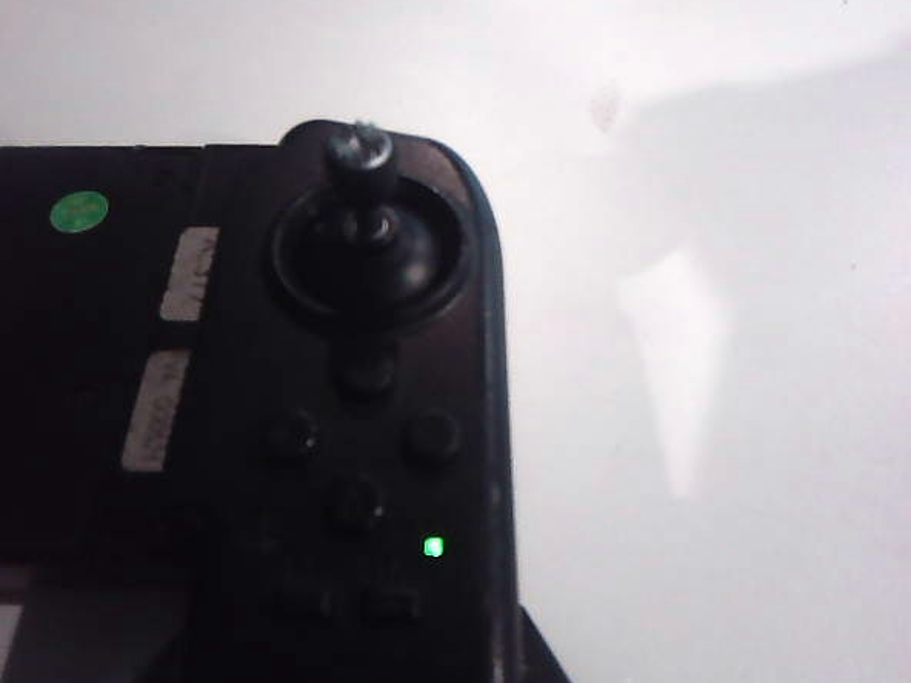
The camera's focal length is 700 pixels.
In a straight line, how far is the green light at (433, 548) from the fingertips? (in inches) Around 0.9 inches, I'd say.
